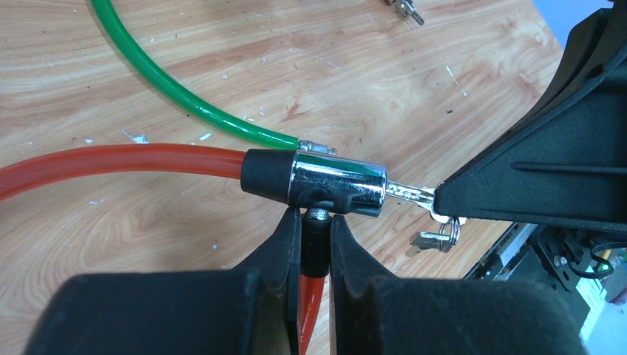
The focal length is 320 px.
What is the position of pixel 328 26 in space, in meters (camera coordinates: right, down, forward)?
(0.009, -0.150, 0.311)

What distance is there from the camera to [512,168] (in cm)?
13.5

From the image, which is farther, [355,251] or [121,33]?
[121,33]

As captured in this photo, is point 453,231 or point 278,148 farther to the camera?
point 278,148

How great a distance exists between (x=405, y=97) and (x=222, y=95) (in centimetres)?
18.3

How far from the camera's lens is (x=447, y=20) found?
399 mm

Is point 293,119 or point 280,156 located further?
point 293,119

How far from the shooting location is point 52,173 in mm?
132

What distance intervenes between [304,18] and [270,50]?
58 millimetres

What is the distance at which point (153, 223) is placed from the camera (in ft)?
0.654

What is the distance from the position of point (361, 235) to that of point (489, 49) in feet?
1.091

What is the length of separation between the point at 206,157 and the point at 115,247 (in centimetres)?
10.3

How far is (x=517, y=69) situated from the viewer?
434 millimetres

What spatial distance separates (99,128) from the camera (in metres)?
0.202

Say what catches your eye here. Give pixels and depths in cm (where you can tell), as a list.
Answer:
- red cable lock (126, 161)
- spare key (438, 238): 14.9 cm
- chrome lock cylinder (339, 185): 12.8 cm

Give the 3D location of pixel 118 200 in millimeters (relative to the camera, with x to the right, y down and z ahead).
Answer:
(-124, 12, 195)

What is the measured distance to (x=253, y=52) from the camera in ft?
0.875

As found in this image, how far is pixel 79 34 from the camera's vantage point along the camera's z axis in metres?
0.213
